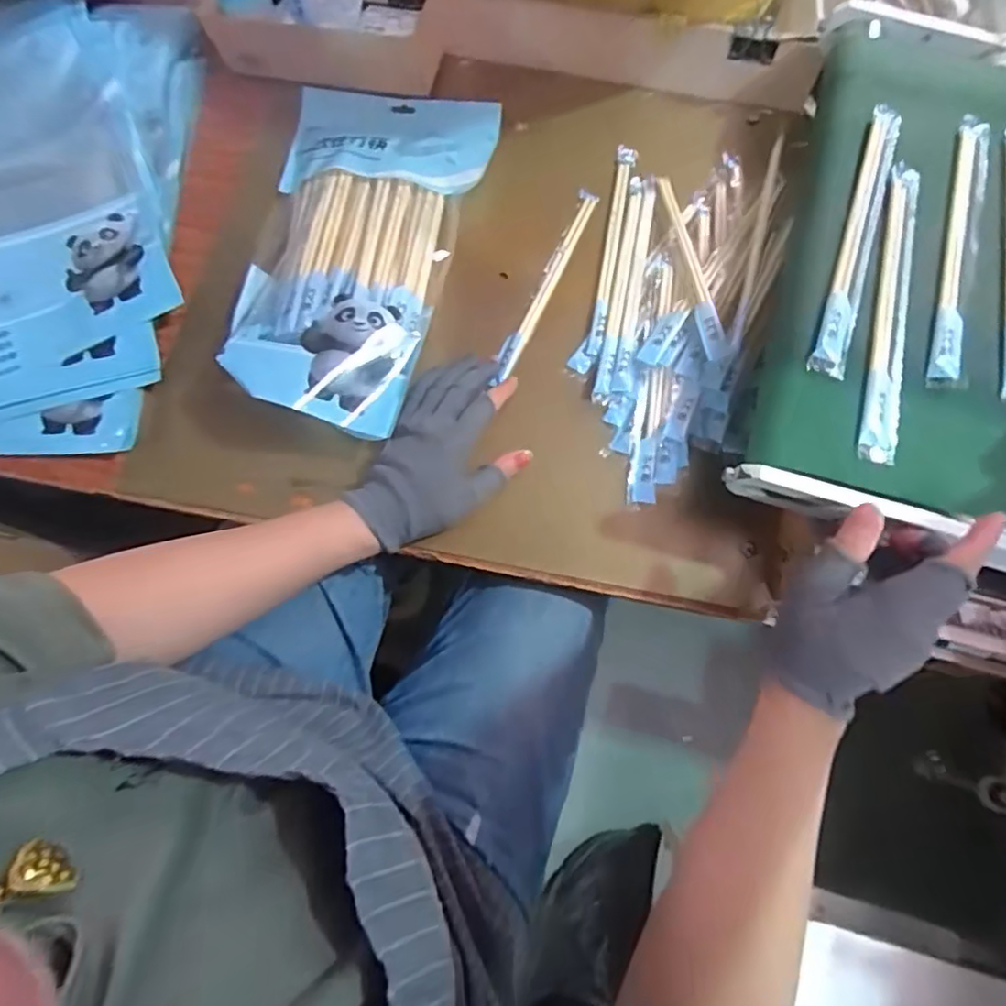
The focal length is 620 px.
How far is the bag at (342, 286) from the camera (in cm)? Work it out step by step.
Opposite edges: (407, 98), (305, 416)
Physical size ≈ 28.5 cm
Apparent size = sqrt((407 - 305)^2 + (416 - 98)^2) = 334 px
Depth = focal length * physical size / apparent size = 620 * 28.5 / 334 = 52.9 cm
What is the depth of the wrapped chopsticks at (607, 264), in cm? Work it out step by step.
Opposite edges: (633, 148), (579, 375)
Physical size ≈ 21.5 cm
Apparent size = sqrt((633 - 579)^2 + (375 - 148)^2) = 233 px
Depth = focal length * physical size / apparent size = 620 * 21.5 / 233 = 57.2 cm
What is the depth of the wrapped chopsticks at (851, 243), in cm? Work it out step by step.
Opposite edges: (886, 106), (824, 374)
Physical size ≈ 19.7 cm
Apparent size = sqrt((886 - 824)^2 + (374 - 106)^2) = 275 px
Depth = focal length * physical size / apparent size = 620 * 19.7 / 275 = 44.4 cm
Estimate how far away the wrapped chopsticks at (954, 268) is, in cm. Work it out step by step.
Opposite edges: (976, 118), (942, 387)
Physical size ≈ 19.4 cm
Apparent size = sqrt((976 - 942)^2 + (387 - 118)^2) = 271 px
Depth = focal length * physical size / apparent size = 620 * 19.4 / 271 = 44.4 cm
